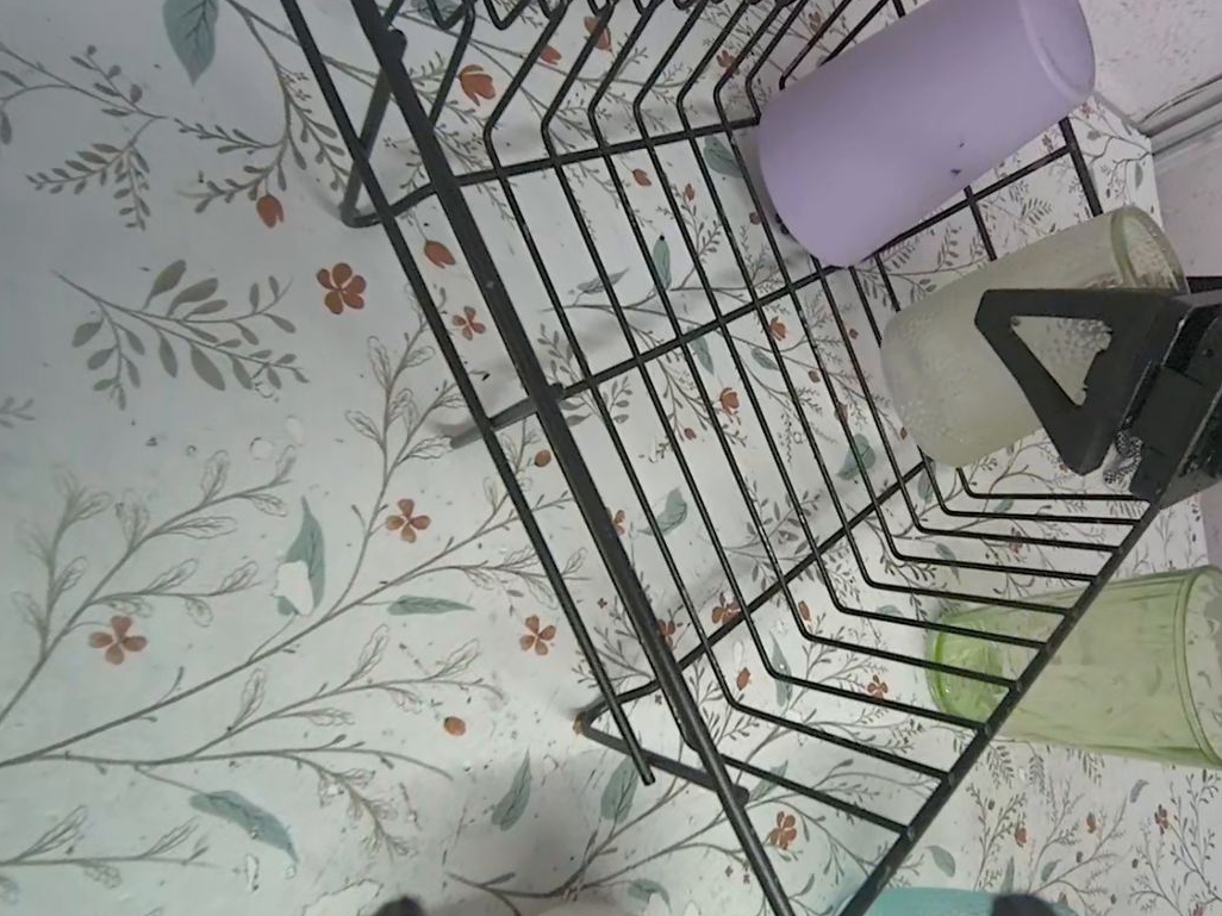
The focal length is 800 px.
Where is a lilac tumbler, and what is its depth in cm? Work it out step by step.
Position in the image: (921, 106)
Edge pixels: (877, 32), (973, 181)
Size in the image = √((973 − 877)² + (181 − 32)²) = 177 px
Actual size ≈ 7.2 cm
Depth = focal length × actual size ÷ size in the image = 800 × 7.2 ÷ 177 = 32.5 cm
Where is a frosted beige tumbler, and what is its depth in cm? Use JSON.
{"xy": [945, 382], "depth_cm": 37.0}
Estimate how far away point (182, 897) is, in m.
0.23
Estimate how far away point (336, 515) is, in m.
0.27
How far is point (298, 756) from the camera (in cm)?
25.0
